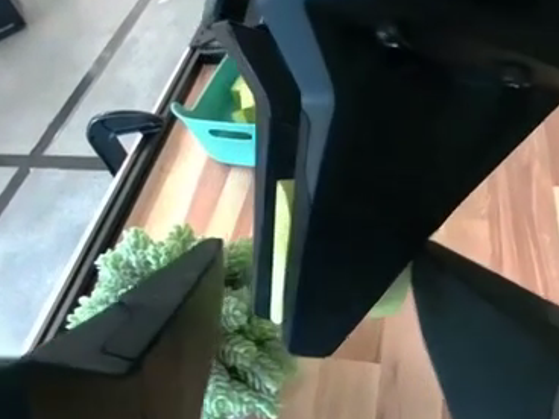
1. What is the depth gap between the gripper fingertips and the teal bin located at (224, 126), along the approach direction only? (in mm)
around 363 millimetres
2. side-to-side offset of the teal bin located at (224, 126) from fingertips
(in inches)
left by 2.5 inches
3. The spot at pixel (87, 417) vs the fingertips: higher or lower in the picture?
lower
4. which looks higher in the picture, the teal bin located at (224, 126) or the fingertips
the teal bin located at (224, 126)
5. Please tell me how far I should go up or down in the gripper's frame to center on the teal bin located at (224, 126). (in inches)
down by 2.3 inches
